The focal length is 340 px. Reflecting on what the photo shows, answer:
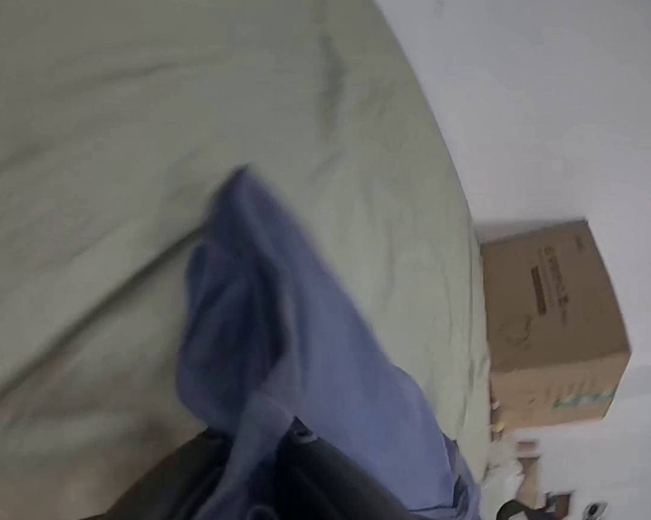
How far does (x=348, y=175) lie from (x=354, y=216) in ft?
0.109

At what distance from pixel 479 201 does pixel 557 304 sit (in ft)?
1.556

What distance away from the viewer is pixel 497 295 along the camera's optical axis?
118.2 cm

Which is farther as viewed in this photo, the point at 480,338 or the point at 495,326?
the point at 495,326

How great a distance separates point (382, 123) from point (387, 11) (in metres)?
0.745

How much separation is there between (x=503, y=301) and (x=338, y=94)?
1.121 meters

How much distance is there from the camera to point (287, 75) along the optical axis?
0.205 meters

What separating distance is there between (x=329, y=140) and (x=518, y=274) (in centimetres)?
121.8

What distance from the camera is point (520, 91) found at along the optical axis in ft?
2.966

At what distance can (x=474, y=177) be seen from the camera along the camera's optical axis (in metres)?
1.169

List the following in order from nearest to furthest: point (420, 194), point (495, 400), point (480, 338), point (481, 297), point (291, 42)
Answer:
point (291, 42) < point (420, 194) < point (480, 338) < point (481, 297) < point (495, 400)

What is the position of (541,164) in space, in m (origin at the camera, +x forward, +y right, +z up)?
(1.058, 0.783, 0.340)

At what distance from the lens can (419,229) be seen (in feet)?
1.293

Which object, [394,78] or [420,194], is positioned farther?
[394,78]

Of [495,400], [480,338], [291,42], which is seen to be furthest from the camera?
[495,400]

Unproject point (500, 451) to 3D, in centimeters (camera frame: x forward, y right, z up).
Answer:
(90.2, 58.9, -58.7)

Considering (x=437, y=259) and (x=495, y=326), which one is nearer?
(x=437, y=259)

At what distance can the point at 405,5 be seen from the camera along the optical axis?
0.804 meters

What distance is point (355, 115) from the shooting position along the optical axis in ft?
0.962

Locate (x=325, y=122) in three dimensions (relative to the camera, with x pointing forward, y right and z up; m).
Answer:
(0.234, 0.003, 0.098)

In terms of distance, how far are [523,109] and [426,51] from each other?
0.362 meters

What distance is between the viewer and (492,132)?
103.2 cm

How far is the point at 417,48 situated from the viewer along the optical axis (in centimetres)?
89.5
